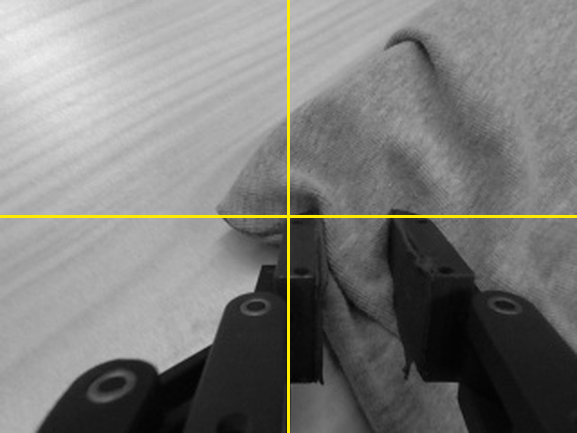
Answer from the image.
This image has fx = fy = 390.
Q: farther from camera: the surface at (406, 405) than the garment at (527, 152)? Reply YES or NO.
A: NO
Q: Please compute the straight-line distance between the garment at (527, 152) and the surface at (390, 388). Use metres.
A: 0.091 metres
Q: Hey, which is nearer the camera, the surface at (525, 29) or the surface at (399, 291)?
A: the surface at (399, 291)
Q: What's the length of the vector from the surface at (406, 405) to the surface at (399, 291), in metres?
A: 0.025 metres
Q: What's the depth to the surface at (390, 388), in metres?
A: 0.085 metres
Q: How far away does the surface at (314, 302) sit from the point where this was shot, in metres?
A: 0.074 metres
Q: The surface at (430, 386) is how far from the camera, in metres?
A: 0.085 metres
